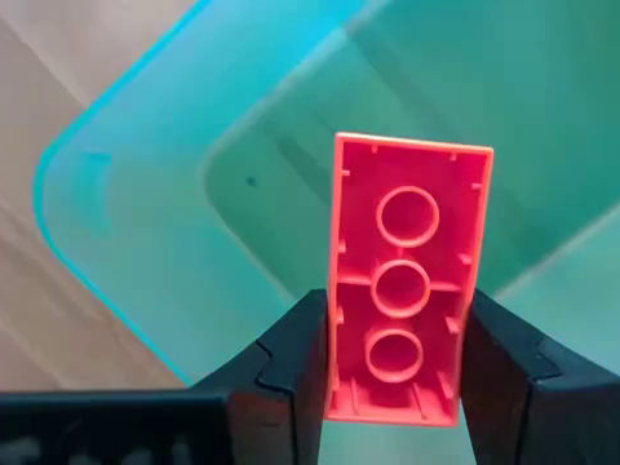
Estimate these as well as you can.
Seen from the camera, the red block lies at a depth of 3.4 in.
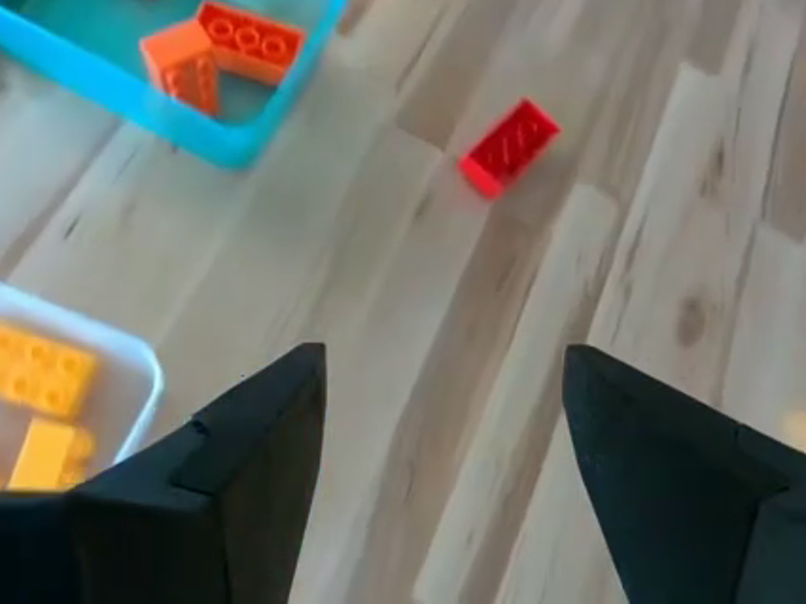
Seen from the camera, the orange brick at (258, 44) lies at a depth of 14.6 in.
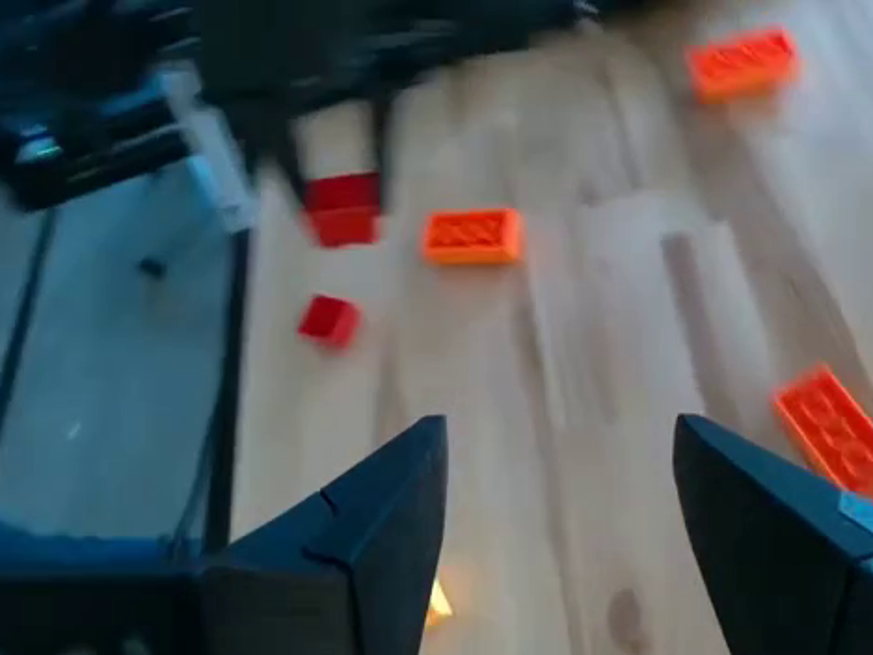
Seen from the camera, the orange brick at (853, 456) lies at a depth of 11.6 in.
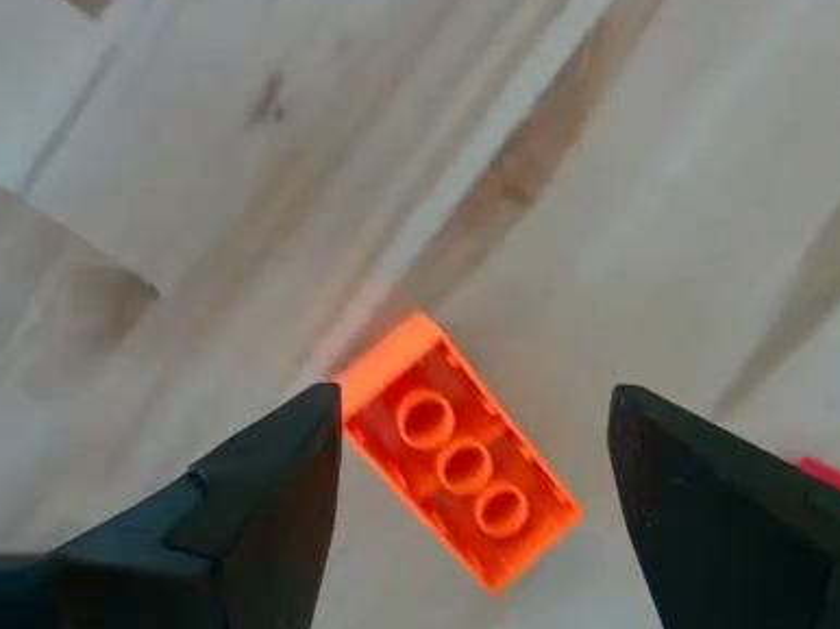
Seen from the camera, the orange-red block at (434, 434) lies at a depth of 6.5 in.
